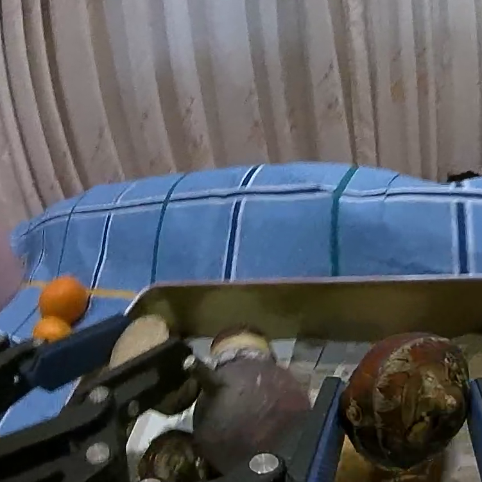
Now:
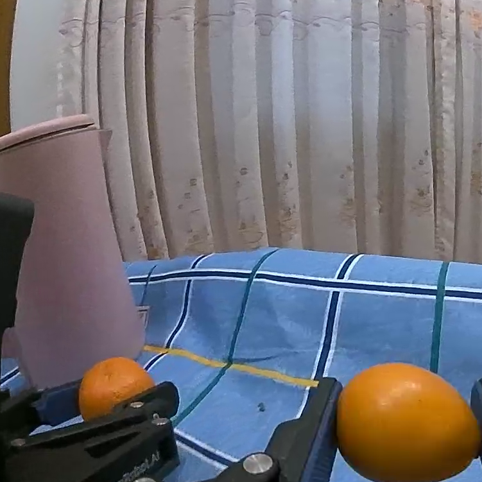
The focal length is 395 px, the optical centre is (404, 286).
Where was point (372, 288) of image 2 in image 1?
[131, 208]
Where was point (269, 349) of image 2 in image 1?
[76, 269]
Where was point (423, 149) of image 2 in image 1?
[328, 64]
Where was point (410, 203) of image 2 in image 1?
[321, 118]
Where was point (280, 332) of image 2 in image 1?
[82, 255]
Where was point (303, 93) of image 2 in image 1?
[200, 30]
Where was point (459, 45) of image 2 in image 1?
out of view
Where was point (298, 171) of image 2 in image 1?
[203, 103]
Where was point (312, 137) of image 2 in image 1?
[214, 69]
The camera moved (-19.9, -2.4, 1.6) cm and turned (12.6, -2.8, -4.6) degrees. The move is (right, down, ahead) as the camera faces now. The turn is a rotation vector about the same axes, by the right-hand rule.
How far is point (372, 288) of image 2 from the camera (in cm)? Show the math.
In image 1: (131, 208)
Lens distortion: too large to triangulate
Depth ≈ 28.9 cm
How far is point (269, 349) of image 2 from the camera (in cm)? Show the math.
In image 1: (76, 269)
Lens distortion: too large to triangulate
Depth ≈ 28.0 cm
